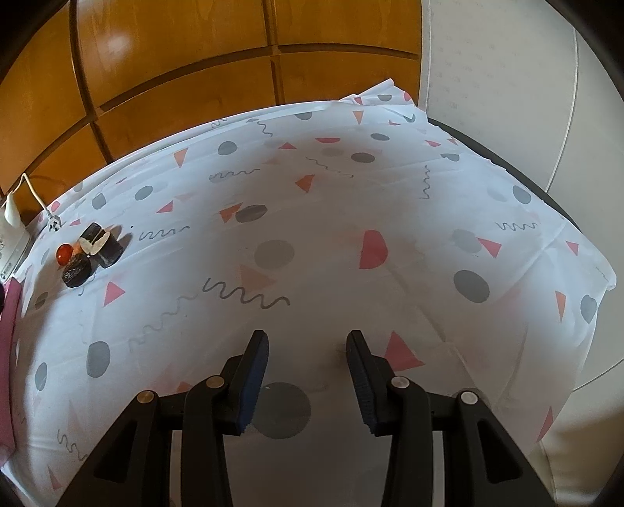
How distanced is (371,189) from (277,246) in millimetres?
114

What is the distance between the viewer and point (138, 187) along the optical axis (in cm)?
28.0

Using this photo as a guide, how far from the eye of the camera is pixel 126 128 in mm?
306

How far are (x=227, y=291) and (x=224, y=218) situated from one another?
0.285ft

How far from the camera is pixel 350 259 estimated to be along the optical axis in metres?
0.166

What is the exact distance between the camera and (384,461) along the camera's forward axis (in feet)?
0.269

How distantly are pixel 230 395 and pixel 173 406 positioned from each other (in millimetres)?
22

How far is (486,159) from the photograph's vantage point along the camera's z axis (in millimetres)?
284

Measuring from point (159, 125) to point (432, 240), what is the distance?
49.7cm

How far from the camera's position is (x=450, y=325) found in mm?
126

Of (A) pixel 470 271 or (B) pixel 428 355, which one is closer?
(B) pixel 428 355

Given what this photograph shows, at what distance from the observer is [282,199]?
22.3 centimetres

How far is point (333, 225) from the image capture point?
19.1cm

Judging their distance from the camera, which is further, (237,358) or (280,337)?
(280,337)

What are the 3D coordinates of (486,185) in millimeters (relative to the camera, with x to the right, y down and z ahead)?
(232, -113, 231)

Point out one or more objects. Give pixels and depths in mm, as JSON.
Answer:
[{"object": "patterned tablecloth", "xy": [312, 250], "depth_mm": 175}]

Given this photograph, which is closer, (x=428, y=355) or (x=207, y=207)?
(x=428, y=355)

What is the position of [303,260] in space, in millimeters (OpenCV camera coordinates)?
(-3, -9, 169)
